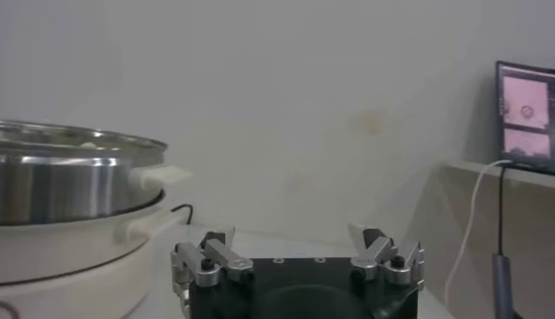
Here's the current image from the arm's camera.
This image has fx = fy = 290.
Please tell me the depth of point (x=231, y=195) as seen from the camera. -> 74.6 cm
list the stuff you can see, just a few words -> gripper, cooker with lid, wall, screen, shelf, cables
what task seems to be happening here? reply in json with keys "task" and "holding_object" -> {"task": "unclear, the gripper is near a cooker but isn't visibly doing anything with it", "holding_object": false}
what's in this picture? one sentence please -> a metal and black gripper points toward a pale wall, with a big white and silver pot-like cooker on the left and a screen on a shelf at the right.
